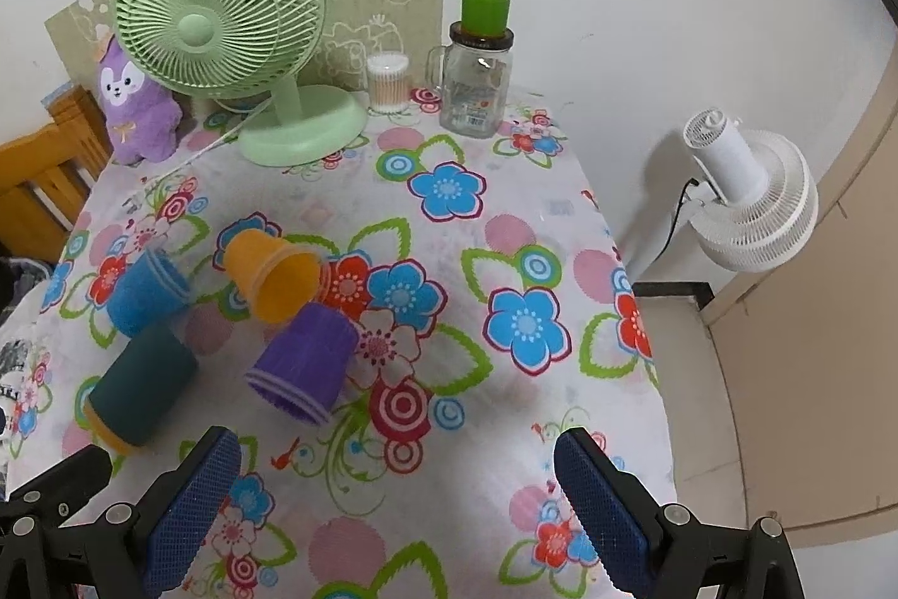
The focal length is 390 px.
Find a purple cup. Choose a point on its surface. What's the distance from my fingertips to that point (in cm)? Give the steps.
Where the fingertips would meet: pixel (399, 428), depth ≈ 12.9 cm
Purple cup: pixel (299, 372), depth ≈ 24.8 cm
Ahead = object depth - fingertip depth = 24.8 - 12.9 = 11.9 cm
Right of the fingertips ≈ -6.5 cm
Down from the fingertips ≈ -0.3 cm
Total distance = sqrt(ahead^2 + right^2 + down^2) = sqrt(11.9^2 + (-6.5)^2 + (-0.3)^2) = 13.6 cm
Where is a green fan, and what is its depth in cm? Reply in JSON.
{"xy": [236, 38], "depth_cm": 24.5}
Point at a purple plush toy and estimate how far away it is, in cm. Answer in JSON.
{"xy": [141, 110], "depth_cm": 39.2}
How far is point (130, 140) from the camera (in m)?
0.418
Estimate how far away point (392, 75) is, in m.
0.422
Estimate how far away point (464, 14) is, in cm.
31.9
